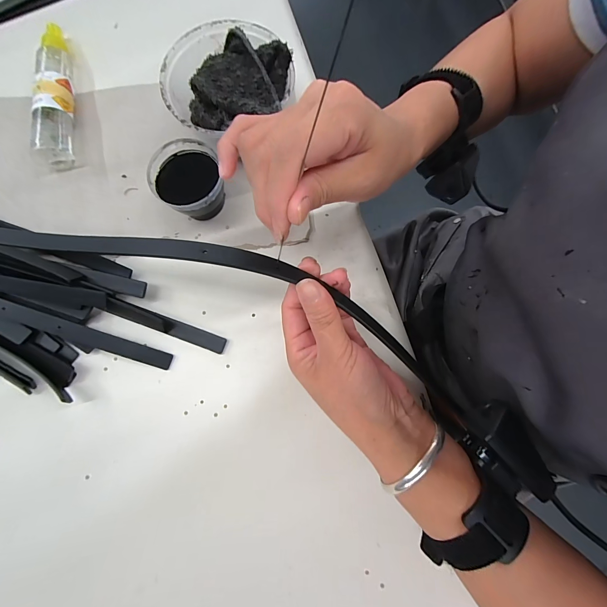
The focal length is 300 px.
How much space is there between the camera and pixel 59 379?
0.269 metres

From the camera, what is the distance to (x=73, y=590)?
0.249 meters

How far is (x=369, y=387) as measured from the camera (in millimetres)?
183

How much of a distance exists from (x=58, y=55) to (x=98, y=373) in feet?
1.103

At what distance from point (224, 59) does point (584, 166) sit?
28.4 cm

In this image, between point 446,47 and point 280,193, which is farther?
point 446,47

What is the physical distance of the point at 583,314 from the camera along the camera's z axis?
144mm

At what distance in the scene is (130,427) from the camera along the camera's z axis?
0.894ft

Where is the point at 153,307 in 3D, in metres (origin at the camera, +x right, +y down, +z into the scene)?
(-0.143, 0.004, 0.288)

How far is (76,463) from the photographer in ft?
0.878

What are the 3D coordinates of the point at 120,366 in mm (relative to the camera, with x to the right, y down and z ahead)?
(-168, 58, 279)

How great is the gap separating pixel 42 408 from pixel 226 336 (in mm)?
175

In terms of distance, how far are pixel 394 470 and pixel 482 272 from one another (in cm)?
17.2

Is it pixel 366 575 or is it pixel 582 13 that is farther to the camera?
pixel 366 575

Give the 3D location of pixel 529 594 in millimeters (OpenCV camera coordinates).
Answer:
(133, 171, 178)

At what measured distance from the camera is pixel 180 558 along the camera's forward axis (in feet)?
0.827

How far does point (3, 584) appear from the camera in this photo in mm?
252

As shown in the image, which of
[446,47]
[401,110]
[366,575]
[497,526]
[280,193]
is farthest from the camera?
[446,47]

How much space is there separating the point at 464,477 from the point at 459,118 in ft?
0.873

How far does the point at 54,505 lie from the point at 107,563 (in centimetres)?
6.8

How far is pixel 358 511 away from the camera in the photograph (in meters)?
0.261

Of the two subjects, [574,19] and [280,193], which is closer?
[280,193]

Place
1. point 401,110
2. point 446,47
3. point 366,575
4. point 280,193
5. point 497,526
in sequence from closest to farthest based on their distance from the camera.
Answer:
point 280,193
point 497,526
point 401,110
point 366,575
point 446,47
